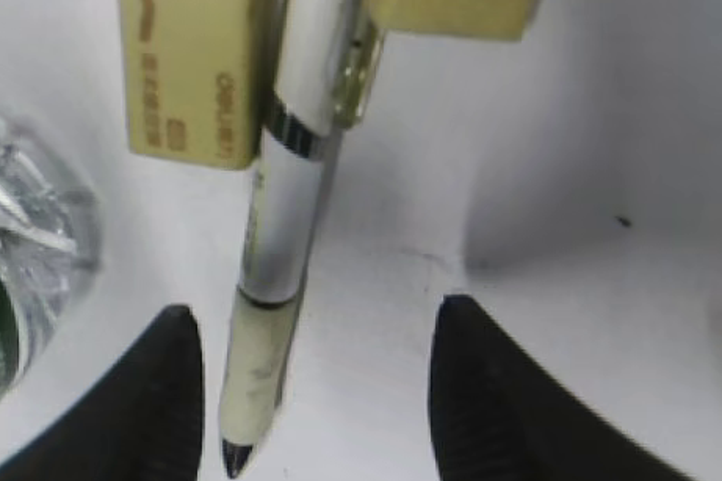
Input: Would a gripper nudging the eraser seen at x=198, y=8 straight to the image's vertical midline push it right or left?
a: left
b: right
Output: b
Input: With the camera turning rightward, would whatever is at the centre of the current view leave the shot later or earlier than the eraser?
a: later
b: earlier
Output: a
